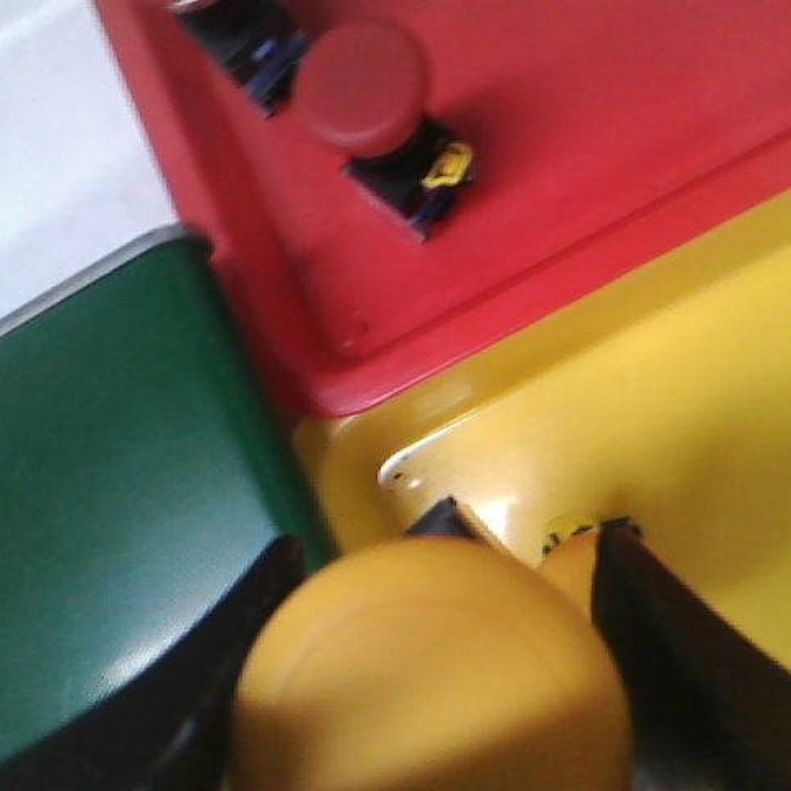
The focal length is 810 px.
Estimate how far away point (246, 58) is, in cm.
28.0
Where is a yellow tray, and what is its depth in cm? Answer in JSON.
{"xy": [767, 396], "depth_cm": 26.8}
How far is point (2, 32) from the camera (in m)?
0.339
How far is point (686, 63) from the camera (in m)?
0.290
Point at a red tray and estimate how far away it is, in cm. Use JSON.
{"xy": [627, 124], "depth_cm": 29.0}
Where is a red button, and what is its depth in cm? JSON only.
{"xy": [360, 94], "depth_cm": 22.5}
